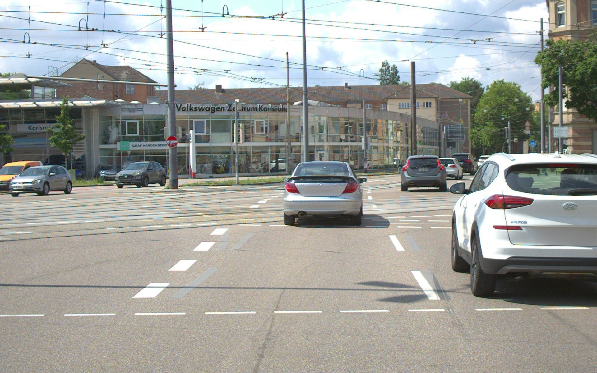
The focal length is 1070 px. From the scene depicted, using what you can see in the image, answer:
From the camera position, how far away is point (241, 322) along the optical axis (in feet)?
33.7

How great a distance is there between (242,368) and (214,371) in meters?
0.28

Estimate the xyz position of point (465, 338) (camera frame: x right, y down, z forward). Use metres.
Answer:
(1.49, 1.36, 9.40)

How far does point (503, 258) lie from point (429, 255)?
590cm

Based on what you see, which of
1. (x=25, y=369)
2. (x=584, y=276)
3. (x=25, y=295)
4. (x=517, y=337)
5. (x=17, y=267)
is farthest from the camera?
(x=17, y=267)

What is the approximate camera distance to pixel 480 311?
1097 cm

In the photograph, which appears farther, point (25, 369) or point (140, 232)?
point (140, 232)

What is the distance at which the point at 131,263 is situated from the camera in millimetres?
15894

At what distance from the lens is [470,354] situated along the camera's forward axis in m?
8.52

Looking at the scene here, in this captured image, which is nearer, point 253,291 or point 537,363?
point 537,363

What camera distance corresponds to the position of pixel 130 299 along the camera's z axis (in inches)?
469

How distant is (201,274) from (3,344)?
5755mm

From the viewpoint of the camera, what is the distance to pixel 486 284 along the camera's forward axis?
1185cm

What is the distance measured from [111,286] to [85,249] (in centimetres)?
501

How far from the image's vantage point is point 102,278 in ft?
46.4

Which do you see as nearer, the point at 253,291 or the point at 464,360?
the point at 464,360

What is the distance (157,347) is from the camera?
8.73m

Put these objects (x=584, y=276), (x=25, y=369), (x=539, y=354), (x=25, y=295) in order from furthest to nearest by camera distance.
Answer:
(x=25, y=295) → (x=584, y=276) → (x=539, y=354) → (x=25, y=369)

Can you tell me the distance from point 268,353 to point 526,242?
3.73 metres

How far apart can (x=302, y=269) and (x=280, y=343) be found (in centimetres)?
598

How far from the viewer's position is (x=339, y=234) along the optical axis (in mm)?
20764

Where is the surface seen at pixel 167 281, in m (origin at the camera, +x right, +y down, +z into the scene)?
(-1.65, 1.26, 13.64)

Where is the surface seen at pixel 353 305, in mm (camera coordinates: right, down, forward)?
(610, 1305, 11412)
